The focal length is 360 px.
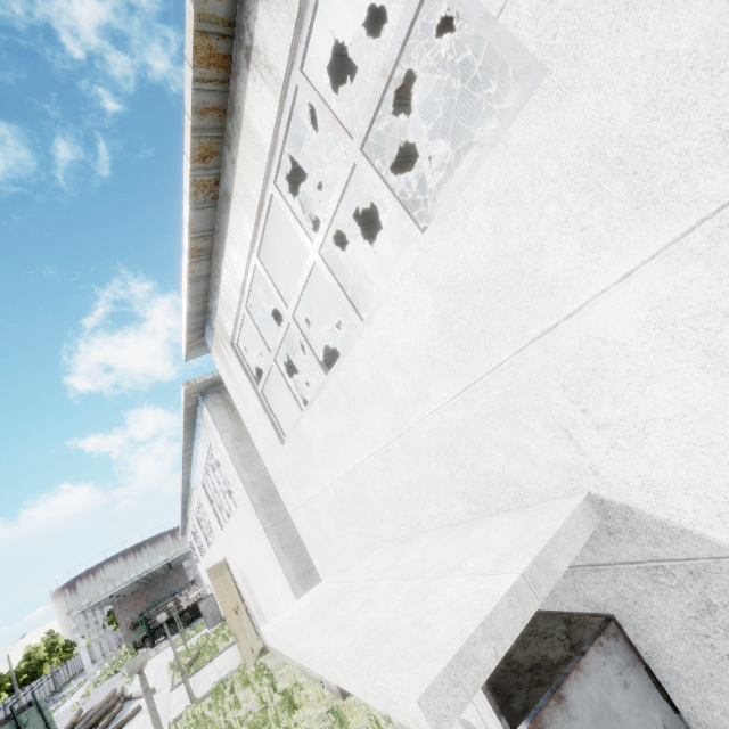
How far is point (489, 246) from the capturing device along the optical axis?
2.18 metres

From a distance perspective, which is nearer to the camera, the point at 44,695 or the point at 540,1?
the point at 540,1

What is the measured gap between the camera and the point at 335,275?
143 inches

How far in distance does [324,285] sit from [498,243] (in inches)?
294

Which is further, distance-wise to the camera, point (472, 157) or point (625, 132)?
point (472, 157)

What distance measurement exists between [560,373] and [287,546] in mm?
8735

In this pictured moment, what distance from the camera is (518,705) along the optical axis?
199 inches

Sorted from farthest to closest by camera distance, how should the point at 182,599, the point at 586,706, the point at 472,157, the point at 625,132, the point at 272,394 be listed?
the point at 182,599, the point at 472,157, the point at 272,394, the point at 586,706, the point at 625,132

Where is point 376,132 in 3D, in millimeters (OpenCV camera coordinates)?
(193, -3739, 5879)

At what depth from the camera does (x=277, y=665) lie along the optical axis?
40.9ft

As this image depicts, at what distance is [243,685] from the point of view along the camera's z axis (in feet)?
40.0

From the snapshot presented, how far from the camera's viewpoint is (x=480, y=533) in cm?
258

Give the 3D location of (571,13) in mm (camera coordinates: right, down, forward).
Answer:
(890, -1512, 1568)

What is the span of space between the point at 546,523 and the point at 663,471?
0.65 meters

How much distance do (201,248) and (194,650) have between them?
28.4m

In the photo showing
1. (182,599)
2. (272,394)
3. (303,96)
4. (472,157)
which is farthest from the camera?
(182,599)

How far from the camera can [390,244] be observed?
965 cm

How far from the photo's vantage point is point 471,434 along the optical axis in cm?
274

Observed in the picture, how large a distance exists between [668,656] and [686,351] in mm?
1825

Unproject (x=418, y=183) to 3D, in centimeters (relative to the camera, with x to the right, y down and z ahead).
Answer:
(119, -396, 800)

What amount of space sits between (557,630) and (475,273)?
6645mm

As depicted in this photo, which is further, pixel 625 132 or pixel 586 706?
pixel 586 706

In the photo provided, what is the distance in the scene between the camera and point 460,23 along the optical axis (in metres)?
4.78
